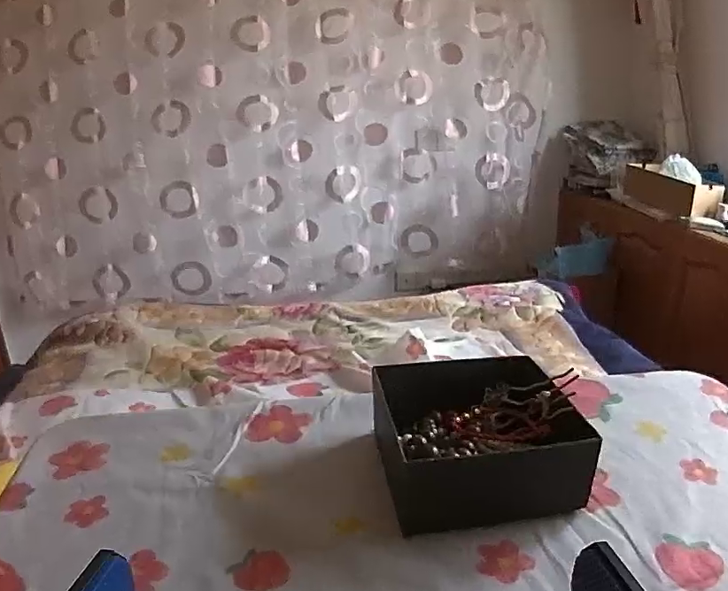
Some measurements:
[request] Is the spot at pixel x=379, y=431 more than 0.63 m from where the picture was taken? Format: JSON
[reply] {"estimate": false}
[request] From this vantage point, how far off is the spot at pixel x=252, y=11 (m)? Format: JSON
[reply] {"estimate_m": 1.86}
[request] Report the depth value at the spot at pixel x=721, y=139. (in m) Format: JSON
[reply] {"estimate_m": 1.78}
[request] Please estimate how far the spot at pixel x=379, y=431 lies from the spot at pixel x=342, y=260. (in m) Format: JSON
[reply] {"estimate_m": 1.86}
